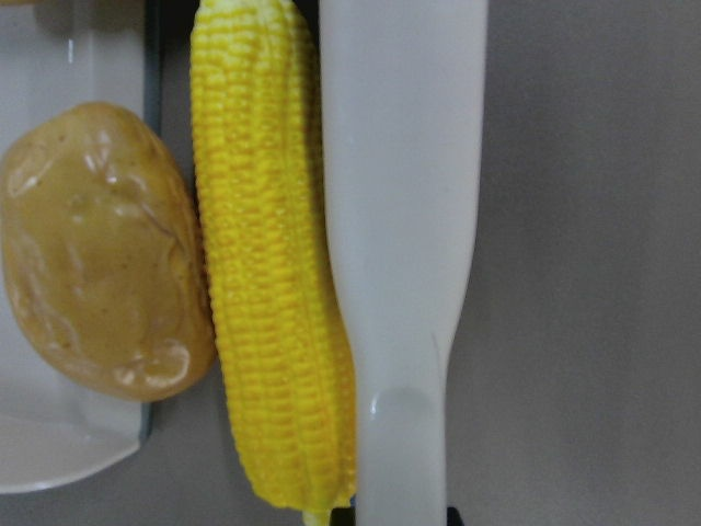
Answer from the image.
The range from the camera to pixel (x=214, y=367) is 7.7 inches.
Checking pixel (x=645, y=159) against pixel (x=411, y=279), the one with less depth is pixel (x=411, y=279).
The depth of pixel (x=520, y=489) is 7.6 inches.
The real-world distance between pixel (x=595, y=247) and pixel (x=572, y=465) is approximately 3.3 inches.
